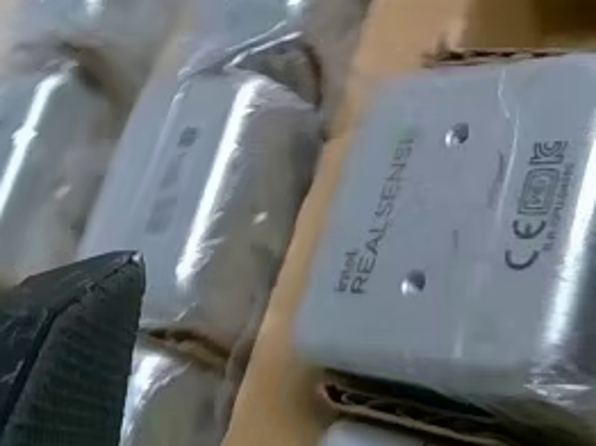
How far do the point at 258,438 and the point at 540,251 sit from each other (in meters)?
0.051

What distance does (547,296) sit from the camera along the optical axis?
0.091 m

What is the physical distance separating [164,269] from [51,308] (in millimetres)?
49

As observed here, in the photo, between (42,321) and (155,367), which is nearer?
(42,321)

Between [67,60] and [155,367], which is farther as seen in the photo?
[67,60]

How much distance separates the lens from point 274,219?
0.446ft

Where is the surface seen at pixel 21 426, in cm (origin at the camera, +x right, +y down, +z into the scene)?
(-2.1, 1.5, 6.9)

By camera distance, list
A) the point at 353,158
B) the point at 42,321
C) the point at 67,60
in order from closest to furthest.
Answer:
the point at 42,321, the point at 353,158, the point at 67,60

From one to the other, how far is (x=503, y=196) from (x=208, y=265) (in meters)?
0.048

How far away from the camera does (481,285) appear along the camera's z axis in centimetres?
9.6

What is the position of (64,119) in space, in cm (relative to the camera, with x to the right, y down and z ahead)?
(-4.2, -1.9, 16.6)

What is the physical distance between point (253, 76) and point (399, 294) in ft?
0.167

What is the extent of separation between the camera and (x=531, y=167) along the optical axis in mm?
98

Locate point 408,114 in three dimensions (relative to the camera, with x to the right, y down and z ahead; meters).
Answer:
(0.014, -0.014, 0.115)

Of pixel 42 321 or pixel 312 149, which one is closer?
pixel 42 321

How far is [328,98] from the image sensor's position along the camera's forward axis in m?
0.143

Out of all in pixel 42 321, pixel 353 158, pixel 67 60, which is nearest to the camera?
pixel 42 321

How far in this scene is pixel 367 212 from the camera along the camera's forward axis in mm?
112

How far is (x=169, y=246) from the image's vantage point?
132 millimetres

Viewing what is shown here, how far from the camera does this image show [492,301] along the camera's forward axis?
0.310 feet

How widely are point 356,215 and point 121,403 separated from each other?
0.121 feet

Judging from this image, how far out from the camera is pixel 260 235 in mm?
135
